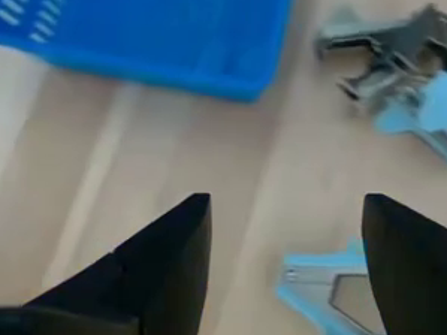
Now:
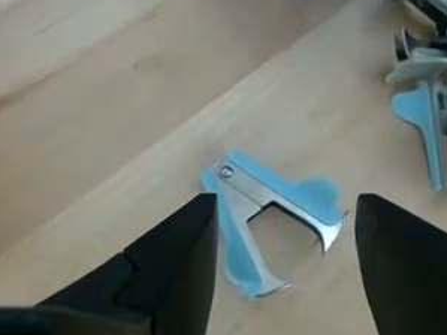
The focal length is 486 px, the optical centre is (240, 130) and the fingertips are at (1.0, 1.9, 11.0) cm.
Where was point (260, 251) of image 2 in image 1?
[356, 323]
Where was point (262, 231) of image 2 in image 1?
[347, 305]
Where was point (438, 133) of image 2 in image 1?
[427, 128]
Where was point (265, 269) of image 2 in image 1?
out of view
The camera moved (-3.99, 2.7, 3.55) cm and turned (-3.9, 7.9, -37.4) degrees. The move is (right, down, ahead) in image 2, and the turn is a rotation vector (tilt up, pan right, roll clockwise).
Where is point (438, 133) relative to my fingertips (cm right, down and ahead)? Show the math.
In image 1: (427, 128)
Lens distortion: small
Without the rotation = (427, 128) rotated by (3.9, -7.9, 37.4) degrees = (332, 186)
Shift in x = 332 - 438 = -106 px
Pixels from centre = 332 - 240 = 92 px
Depth = (focal length * move right - pixels from centre * move ahead) / shift = (486 * (-3.99) - 92 * 3.55) / (-106) = (-1939.14 - 326.6) / (-106) = -2265.74 / (-106) = 21.4 cm
Right of the camera = (x - centre x) * depth / focal length = (438 - 240) * 21.4 / 486 = 8.7 cm
Down from the camera = (y - centre y) * depth / focal length = (133 - 130) * 21.4 / 486 = 0.1 cm
From the fingertips = (right, down, depth) - fingertips = (8.7, 0.1, 21.4) - (1.0, 1.9, 11.0) = (7.7, -1.8, 10.4) cm
Between the fingers? no
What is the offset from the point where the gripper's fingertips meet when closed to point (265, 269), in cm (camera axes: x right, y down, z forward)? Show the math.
In image 1: out of view, so can't triangulate
Estimated depth ≈ 18.1 cm
Right of the camera = (x - centre x) * depth / focal length = (265 - 240) * 18.1 / 486 = 0.9 cm
Down from the camera = (y - centre y) * depth / focal length = (269 - 130) * 18.1 / 486 = 5.2 cm
From the fingertips = (right, down, depth) - fingertips = (0.9, 5.2, 18.1) - (1.0, 1.9, 11.0) = (-0.1, 3.3, 7.1) cm
Between the fingers? no
